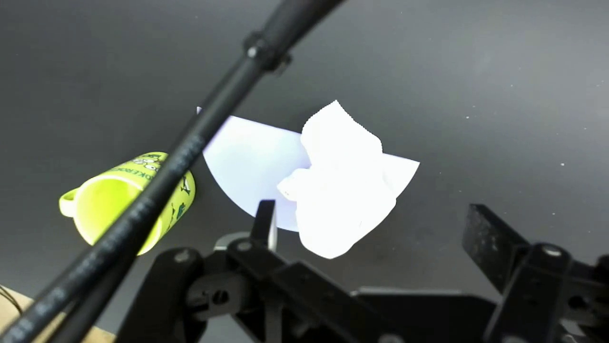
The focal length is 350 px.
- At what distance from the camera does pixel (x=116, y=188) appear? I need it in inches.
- 15 inches
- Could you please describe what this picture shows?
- A yellow-green mug lies on its side on a dark surface near a crumpled white cloth or tissue on top of a pale, flat, curved-edged piece, with black gripper parts and a black cable in the foreground.
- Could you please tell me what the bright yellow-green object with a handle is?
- A mug on its side
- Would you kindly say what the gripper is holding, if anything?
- Nothing
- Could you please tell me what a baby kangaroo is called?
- A joey
